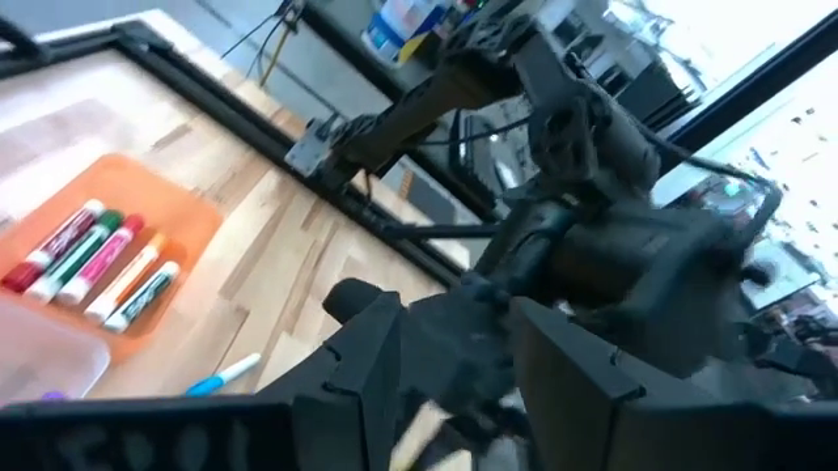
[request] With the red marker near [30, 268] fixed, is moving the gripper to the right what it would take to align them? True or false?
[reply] False
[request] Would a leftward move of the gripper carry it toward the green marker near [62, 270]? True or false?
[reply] True
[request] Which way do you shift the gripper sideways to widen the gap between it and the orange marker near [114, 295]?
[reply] right
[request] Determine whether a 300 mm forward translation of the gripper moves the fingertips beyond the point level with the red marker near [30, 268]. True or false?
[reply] True
